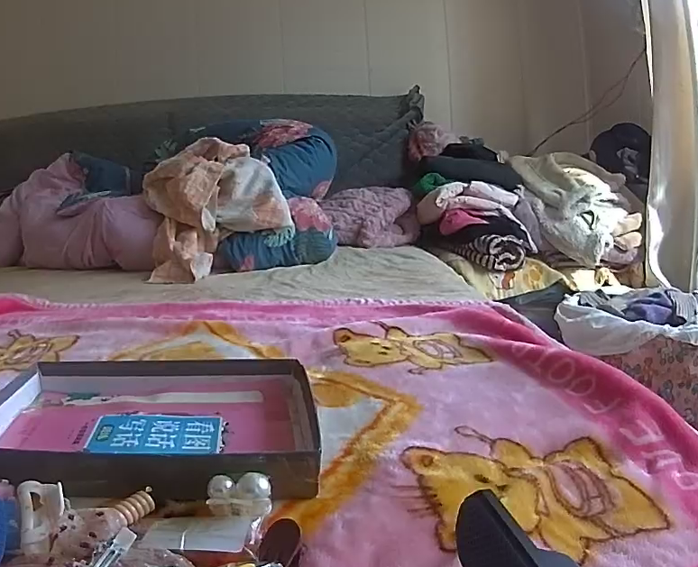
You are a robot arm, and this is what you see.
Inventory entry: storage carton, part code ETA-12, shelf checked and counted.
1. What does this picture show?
It shows a bed with a pink blanket, an open box and small items in front, and piles of bedding and clothes at the back.
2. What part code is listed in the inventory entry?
The part code listed is ETA-12.
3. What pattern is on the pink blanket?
It has yellow cartoon animals on it.
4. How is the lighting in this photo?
Daylight from the right, dim elsewhere
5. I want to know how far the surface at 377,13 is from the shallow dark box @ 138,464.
252 centimeters
